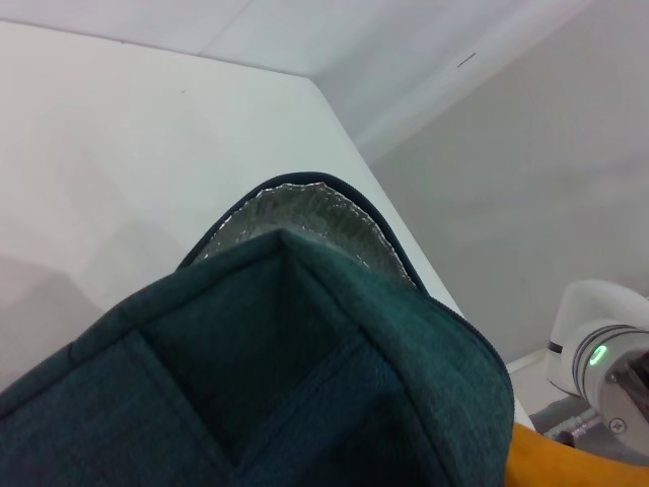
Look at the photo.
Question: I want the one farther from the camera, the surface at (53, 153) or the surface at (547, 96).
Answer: the surface at (547, 96)

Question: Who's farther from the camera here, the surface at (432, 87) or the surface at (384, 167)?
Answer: the surface at (384, 167)

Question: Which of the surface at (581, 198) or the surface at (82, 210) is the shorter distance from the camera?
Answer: the surface at (82, 210)

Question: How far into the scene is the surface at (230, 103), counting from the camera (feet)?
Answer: approximately 2.1 ft

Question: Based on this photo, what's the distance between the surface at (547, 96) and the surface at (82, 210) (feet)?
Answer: approximately 4.3 ft

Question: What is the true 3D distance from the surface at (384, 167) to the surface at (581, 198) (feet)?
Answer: approximately 1.6 ft

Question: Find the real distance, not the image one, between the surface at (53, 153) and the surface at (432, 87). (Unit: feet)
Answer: approximately 3.2 ft

